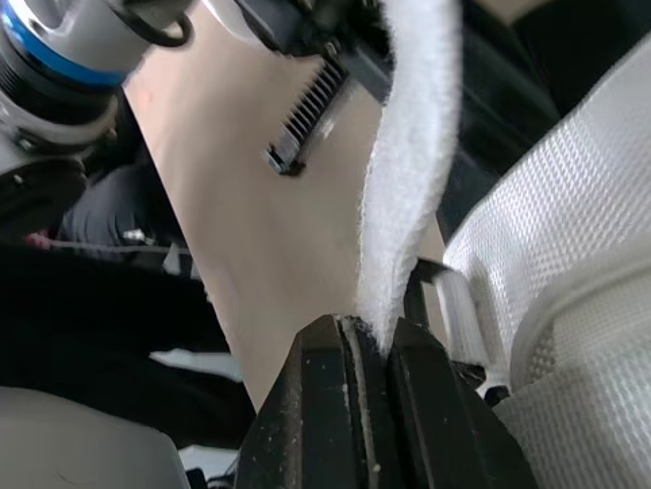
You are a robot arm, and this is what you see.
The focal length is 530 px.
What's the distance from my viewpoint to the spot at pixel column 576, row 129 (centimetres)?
The spot at pixel column 576, row 129 sits about 9.7 cm away.
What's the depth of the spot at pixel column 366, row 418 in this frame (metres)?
0.063 m from the camera.
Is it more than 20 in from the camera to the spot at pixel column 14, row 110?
No
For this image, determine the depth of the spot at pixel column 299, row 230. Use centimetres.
24.3 cm or so.
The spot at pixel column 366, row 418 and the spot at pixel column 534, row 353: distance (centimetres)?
Best guess: 3.6 cm.
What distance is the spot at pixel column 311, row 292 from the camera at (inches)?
9.1 in from the camera.
